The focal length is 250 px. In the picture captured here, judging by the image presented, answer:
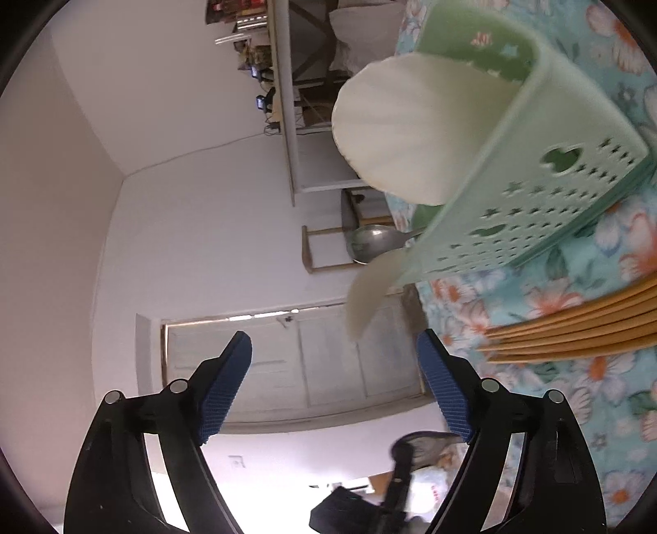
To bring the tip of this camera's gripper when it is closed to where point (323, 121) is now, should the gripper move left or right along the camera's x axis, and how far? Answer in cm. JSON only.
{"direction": "left", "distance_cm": 8.1}

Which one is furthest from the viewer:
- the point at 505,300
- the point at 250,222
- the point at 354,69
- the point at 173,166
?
the point at 173,166

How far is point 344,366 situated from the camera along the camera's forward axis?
1.709 metres

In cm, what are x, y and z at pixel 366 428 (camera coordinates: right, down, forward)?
(19.2, 96.9, 132.3)

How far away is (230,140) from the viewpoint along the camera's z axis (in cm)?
213.9

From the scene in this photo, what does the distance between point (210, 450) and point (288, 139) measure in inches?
74.15

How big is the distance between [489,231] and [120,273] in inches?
97.62

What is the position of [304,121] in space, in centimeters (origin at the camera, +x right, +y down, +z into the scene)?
(-21.0, -100.2, 148.9)

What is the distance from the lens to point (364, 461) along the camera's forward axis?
1.218 m

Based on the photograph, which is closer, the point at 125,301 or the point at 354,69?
the point at 354,69

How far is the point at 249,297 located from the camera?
163.0 centimetres

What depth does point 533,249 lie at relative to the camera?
0.465 ft

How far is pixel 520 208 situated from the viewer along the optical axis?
0.248ft

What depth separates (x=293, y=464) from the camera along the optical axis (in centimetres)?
121.4

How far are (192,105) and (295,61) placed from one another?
101.2 cm

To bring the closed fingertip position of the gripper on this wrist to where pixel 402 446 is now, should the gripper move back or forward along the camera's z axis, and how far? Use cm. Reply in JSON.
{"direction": "forward", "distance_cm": 8.6}

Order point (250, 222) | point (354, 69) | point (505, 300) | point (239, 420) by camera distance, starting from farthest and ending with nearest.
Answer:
1. point (250, 222)
2. point (239, 420)
3. point (354, 69)
4. point (505, 300)

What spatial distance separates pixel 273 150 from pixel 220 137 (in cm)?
60.8

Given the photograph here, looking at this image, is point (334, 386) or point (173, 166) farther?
point (173, 166)

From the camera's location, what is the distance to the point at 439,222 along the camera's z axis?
3.12 inches

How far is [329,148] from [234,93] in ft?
3.328

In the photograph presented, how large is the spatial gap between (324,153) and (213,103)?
1131 mm

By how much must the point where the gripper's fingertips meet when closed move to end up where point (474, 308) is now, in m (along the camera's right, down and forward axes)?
(0.142, 0.003, 0.100)

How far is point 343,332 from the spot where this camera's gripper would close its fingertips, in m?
1.731

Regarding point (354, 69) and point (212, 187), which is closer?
point (354, 69)

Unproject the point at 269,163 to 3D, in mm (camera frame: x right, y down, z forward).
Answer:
(-577, -935, 2031)

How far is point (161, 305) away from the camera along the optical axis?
5.178 ft
